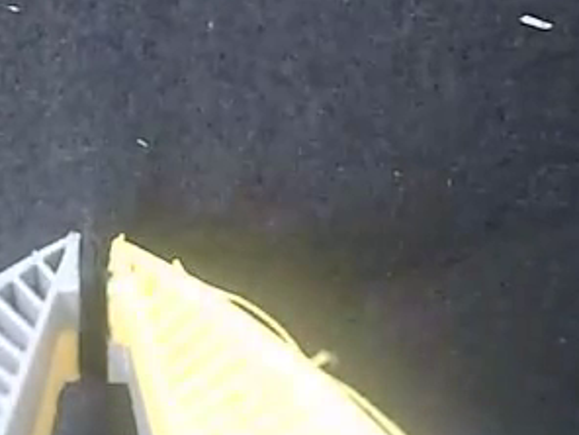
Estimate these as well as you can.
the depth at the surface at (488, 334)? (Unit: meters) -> 0.138 m
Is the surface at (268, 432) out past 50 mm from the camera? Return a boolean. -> true
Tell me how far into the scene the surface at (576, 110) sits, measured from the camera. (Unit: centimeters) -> 13.7 cm
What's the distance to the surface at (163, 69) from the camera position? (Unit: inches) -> 5.2 in
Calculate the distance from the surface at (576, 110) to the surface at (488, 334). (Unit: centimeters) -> 3.5 cm
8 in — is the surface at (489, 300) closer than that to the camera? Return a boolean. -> true
